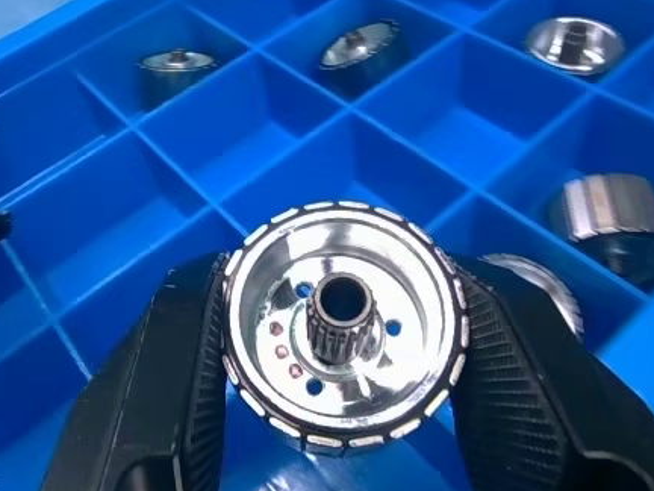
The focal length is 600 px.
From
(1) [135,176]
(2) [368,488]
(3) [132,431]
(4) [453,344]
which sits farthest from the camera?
(1) [135,176]

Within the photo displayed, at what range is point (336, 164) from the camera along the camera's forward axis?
19.9 centimetres

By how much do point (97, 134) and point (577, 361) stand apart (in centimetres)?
20.6

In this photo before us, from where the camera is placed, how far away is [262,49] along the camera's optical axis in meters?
0.21

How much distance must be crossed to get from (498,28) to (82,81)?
0.507 feet

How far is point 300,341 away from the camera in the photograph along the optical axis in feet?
0.30

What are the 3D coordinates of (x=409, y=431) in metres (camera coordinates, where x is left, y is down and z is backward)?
(-0.011, 0.025, -0.085)

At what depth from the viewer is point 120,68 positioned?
8.74 inches

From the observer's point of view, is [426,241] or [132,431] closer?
[132,431]

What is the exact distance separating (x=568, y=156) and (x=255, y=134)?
0.11 metres

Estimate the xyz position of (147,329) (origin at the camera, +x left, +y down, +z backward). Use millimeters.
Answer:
(23, 11, -77)

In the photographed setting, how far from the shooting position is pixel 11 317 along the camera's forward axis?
0.19 metres

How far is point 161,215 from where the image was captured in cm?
21.0

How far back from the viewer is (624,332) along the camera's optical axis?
0.12 m

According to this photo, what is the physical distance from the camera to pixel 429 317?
9.1 centimetres

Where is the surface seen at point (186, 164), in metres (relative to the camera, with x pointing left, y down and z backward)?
(0.052, -0.030, -0.216)

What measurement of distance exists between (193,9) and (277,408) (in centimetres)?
19.0

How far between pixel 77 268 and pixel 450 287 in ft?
0.49

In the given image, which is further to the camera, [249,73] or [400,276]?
[249,73]

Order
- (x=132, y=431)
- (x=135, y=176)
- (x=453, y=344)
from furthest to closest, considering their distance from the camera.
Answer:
(x=135, y=176) > (x=453, y=344) > (x=132, y=431)

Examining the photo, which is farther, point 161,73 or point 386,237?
point 161,73

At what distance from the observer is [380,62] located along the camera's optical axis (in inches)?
8.49

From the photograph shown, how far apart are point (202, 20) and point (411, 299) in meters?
0.18
